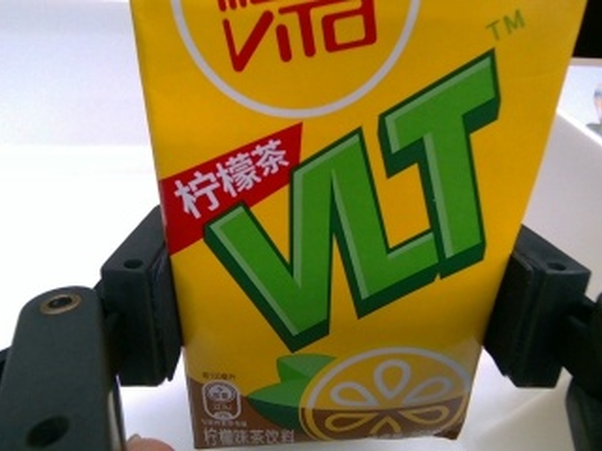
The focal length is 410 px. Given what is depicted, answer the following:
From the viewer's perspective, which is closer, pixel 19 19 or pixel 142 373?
pixel 142 373

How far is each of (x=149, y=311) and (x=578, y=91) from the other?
0.465 meters

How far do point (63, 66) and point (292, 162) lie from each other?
189 mm

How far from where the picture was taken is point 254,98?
6.0cm

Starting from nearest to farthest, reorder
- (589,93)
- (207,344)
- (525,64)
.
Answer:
(525,64), (207,344), (589,93)

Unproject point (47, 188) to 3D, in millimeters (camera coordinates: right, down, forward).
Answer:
(-125, -18, 199)

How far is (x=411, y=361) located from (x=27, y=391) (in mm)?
66

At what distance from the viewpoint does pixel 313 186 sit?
6.6cm

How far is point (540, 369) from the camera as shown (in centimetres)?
7.7

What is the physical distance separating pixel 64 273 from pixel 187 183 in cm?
12.5

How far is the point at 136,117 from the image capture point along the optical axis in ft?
0.716

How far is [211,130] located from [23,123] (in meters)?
0.201

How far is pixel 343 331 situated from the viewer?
0.261ft

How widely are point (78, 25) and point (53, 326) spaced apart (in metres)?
0.181

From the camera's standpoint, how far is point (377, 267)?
73 mm

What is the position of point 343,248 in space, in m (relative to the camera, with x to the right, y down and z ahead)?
(0.007, 0.004, 0.071)

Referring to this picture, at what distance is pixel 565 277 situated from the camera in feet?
0.227

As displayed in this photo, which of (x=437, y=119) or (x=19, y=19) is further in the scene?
(x=19, y=19)

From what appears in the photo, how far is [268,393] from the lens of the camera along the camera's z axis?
84 millimetres

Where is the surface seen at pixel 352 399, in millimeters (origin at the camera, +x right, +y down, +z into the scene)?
(11, 37, 86)

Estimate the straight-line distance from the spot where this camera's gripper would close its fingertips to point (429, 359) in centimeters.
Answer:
4.0

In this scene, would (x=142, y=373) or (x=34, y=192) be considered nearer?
(x=142, y=373)

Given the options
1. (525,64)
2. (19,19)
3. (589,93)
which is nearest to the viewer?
(525,64)

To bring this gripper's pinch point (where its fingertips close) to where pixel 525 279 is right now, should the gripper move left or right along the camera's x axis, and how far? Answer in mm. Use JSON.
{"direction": "right", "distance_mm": 30}

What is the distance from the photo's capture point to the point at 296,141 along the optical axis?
0.063m

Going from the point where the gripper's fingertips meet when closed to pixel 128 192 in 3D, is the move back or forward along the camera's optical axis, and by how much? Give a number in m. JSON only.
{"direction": "forward", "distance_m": 0.090}

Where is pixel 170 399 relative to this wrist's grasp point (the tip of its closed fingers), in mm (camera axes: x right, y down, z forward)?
(-51, 49, 17)
